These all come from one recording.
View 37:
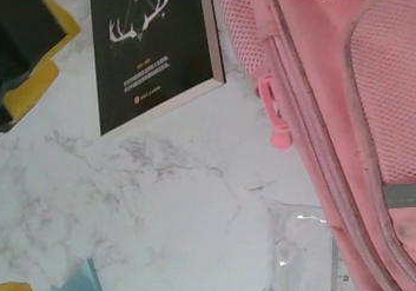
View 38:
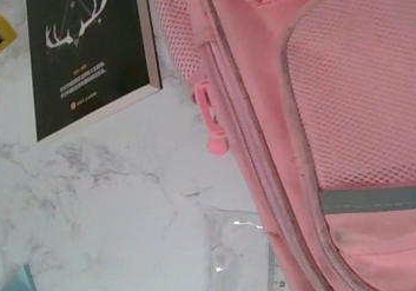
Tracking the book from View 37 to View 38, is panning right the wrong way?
yes
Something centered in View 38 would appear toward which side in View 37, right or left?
right
